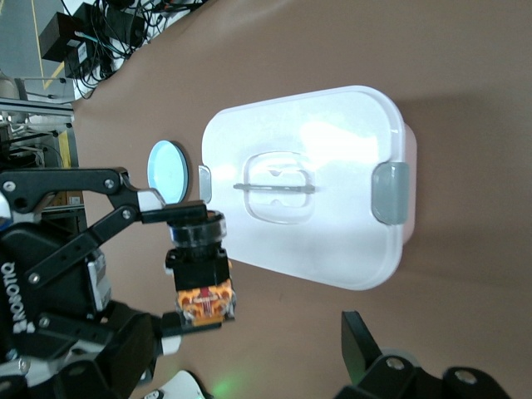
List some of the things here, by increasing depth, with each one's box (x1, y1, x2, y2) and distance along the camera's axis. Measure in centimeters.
- white plastic storage box: [200, 86, 416, 290], 38.7 cm
- light blue round lid: [147, 140, 189, 204], 84.3 cm

